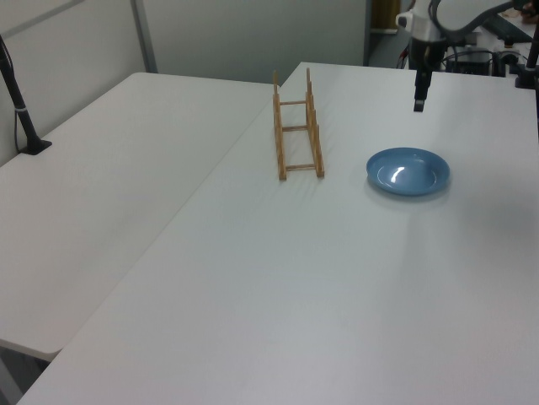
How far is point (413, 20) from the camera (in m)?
1.12
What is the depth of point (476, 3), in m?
0.94
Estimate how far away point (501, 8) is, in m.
0.93
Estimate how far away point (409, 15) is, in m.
1.14
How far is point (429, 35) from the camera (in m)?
1.11
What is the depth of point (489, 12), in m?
0.94
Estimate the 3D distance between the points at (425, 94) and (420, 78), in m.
0.04
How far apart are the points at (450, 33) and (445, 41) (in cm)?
14.2
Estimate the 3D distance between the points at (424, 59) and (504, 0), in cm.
25.2
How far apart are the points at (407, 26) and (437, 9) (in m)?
0.17
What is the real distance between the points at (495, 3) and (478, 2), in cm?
2.9
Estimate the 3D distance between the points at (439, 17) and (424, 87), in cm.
19.9
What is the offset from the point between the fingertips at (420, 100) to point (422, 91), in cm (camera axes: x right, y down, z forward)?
1.3, -2.9, 3.0
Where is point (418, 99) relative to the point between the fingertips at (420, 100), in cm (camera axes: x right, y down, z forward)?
-2.2, 1.0, -6.1
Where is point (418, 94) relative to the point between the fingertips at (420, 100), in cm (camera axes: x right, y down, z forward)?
-2.8, 0.1, -8.3
